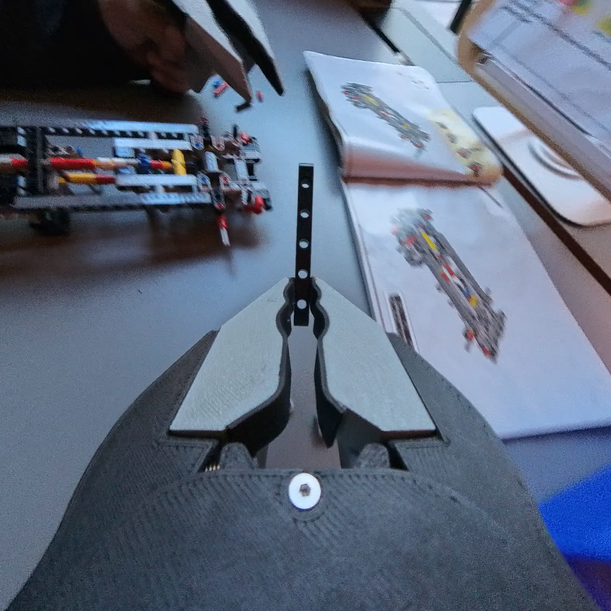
**Question:** Estimate the camera's range to the point at (x=529, y=427). (Unit: cm) Format: JSON
**Answer:** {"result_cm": 19.9}

**Question:** Which is the more faraway one, the point at (x=420, y=26) or the point at (x=249, y=403)? Format: JSON
**Answer:** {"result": "point at (x=420, y=26)"}

**Question:** Is the point at (x=490, y=389) out past 9 centimeters from the camera? Format: JSON
**Answer:** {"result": true}

**Question:** Say how far the point at (x=529, y=427) is from the point at (x=471, y=440). (Unit: cm) Format: JSON
**Answer:** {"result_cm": 19.5}

